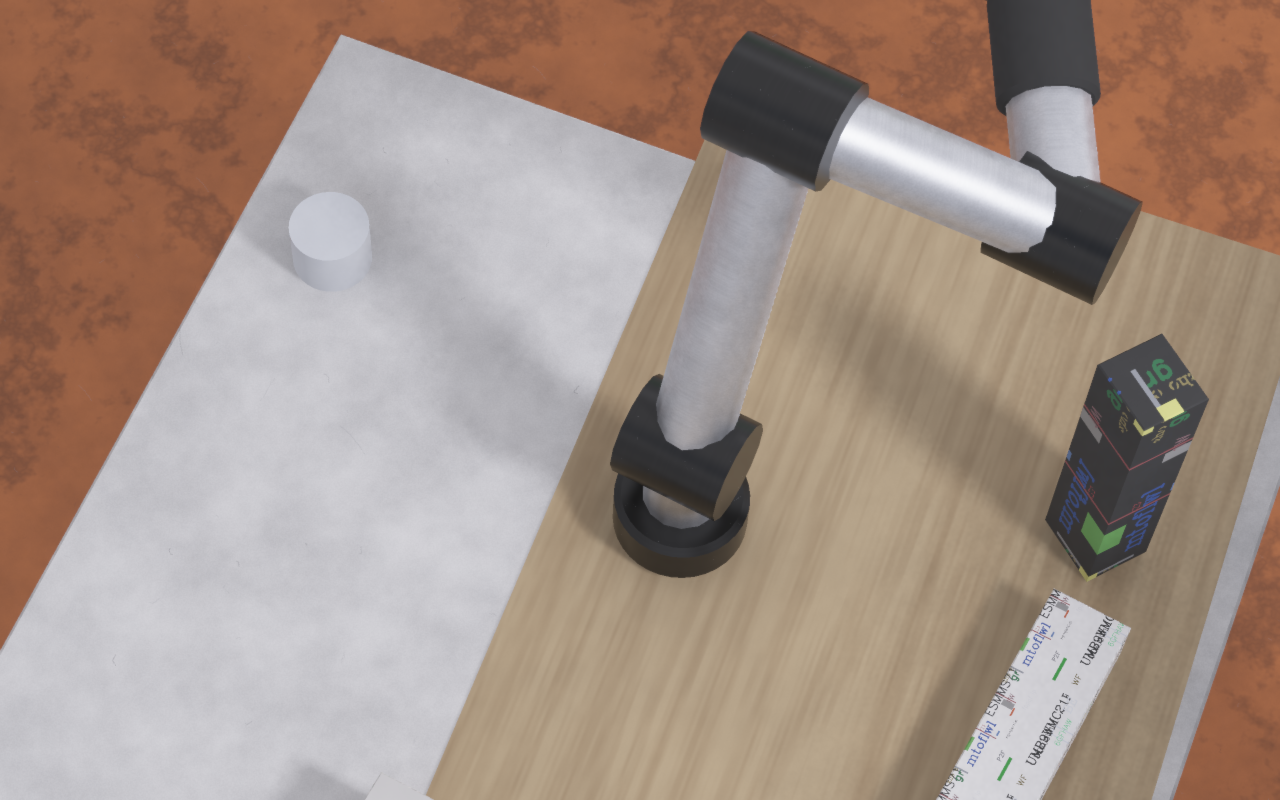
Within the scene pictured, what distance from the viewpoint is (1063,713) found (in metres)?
1.661

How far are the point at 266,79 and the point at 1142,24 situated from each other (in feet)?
2.833

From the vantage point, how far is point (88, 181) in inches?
113.64

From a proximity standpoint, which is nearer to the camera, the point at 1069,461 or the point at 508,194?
the point at 1069,461

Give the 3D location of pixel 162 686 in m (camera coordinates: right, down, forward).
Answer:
(-0.266, 0.160, 1.694)

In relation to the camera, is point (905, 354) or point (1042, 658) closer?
point (1042, 658)

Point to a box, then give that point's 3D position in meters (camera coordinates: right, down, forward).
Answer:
(1125,456), at (0.257, 0.030, 1.612)

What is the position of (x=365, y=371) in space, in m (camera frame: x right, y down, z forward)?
(-0.162, -0.017, 1.792)

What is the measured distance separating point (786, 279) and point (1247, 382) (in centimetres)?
28.1

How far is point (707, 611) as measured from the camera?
1725mm

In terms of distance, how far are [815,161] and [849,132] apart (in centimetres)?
3.0

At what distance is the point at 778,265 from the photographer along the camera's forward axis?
61.41 inches

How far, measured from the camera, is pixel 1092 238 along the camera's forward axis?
154.2 cm

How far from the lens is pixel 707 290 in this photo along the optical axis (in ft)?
5.153

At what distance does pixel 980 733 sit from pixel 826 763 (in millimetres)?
89

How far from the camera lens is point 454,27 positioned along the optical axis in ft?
9.788

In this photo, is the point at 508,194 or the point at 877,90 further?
the point at 877,90

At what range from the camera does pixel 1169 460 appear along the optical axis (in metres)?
1.636
